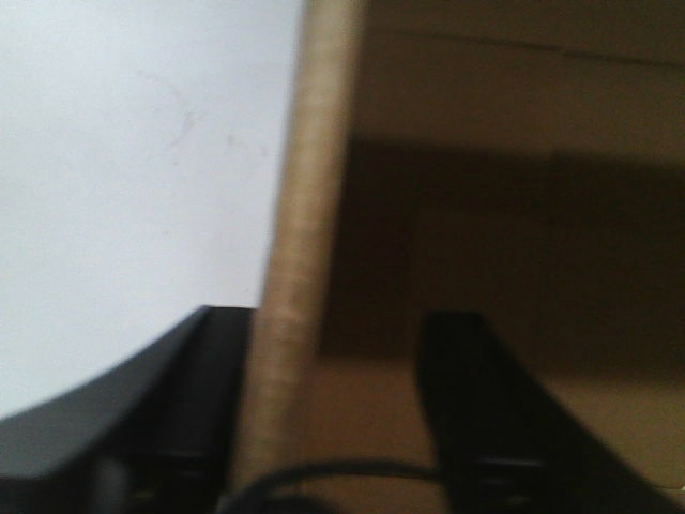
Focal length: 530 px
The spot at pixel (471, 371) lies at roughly 9.8 cm from the camera.
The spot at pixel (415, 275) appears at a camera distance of 31.2 cm.
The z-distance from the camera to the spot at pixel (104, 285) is 33.6 cm.
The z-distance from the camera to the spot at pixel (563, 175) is 33.2 cm.
